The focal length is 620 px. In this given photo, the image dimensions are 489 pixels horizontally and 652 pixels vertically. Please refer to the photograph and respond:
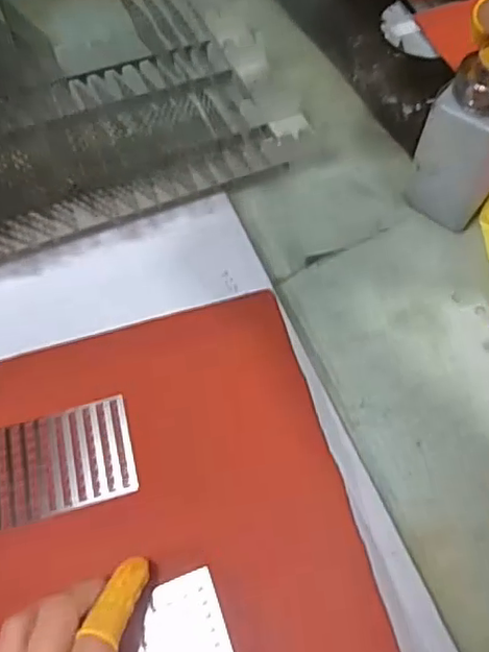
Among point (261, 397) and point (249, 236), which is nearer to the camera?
point (261, 397)

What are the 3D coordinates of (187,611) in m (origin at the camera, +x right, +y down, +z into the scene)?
(-0.028, 0.147, 0.344)

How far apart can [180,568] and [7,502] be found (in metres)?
0.105

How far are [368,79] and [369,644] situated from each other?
423 mm

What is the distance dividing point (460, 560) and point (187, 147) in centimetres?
33.1

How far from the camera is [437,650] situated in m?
0.335

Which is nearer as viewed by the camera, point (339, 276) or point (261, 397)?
point (261, 397)

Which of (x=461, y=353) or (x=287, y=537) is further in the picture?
(x=461, y=353)

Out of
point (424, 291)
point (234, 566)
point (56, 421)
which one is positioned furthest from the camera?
point (424, 291)

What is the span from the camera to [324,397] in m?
0.398

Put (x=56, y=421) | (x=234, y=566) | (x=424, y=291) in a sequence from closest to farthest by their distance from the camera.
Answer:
(x=234, y=566) < (x=56, y=421) < (x=424, y=291)

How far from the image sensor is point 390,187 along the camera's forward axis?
47.8 centimetres

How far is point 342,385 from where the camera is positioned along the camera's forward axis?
40.7 cm

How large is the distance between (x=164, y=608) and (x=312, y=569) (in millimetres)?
80

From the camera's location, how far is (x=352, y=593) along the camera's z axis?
0.346 meters

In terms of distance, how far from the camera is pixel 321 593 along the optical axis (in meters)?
0.345

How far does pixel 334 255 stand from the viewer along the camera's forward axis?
451 mm

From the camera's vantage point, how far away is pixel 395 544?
1.179 ft

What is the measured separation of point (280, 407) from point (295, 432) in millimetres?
17

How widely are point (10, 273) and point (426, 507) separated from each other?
31.5 centimetres

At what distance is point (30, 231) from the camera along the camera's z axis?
0.408 metres

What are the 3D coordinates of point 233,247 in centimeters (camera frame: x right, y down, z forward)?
(-0.8, -5.8, 44.8)

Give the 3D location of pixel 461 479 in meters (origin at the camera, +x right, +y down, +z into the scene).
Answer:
(0.132, 0.092, 0.378)
